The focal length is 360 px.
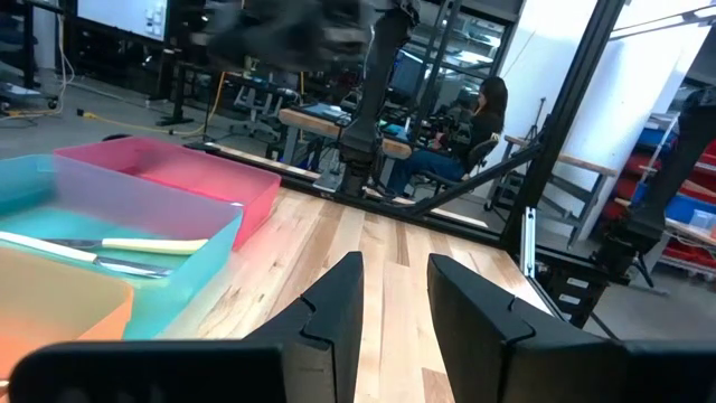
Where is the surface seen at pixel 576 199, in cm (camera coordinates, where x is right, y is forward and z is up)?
(209.6, 351.2, 4.9)

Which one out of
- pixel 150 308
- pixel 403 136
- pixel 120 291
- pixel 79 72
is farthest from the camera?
pixel 79 72

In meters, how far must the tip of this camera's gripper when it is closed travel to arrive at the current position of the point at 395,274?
0.435

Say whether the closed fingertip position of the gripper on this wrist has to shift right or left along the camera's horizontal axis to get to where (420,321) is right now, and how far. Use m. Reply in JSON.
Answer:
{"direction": "right", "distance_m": 0.060}

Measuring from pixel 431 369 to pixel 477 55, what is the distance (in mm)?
4580

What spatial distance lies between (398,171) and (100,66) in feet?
13.718

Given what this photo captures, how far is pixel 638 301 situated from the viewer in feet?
10.060

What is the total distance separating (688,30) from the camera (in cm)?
323.8

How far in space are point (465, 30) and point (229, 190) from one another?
4.418 meters

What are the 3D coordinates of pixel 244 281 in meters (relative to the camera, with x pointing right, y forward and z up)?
(-0.134, 0.414, -0.088)

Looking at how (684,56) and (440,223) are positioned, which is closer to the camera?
(440,223)

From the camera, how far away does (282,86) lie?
364.3 centimetres

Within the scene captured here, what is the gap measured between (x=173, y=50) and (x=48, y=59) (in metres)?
1.336

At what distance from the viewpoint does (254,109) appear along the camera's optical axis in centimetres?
390.7

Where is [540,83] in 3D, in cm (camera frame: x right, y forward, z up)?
(208.3, 418.8, 141.3)

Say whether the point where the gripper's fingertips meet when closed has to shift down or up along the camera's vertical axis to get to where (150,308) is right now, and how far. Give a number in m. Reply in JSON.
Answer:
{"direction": "down", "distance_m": 0.063}

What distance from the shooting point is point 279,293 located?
0.412 metres

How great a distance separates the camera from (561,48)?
4044 mm

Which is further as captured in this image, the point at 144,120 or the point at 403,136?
the point at 144,120

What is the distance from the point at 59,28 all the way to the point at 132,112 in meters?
1.007

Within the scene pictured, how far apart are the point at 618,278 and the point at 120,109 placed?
4.785 m

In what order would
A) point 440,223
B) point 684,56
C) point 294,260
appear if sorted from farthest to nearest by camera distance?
point 684,56 > point 440,223 > point 294,260

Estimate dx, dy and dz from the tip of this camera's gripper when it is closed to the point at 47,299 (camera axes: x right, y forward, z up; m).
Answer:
(-0.241, 0.154, -0.050)

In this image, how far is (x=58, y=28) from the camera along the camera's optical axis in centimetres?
369.9

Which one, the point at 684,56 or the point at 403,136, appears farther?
the point at 684,56

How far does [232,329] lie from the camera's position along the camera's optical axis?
0.338 metres

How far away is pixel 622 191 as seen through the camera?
3.630m
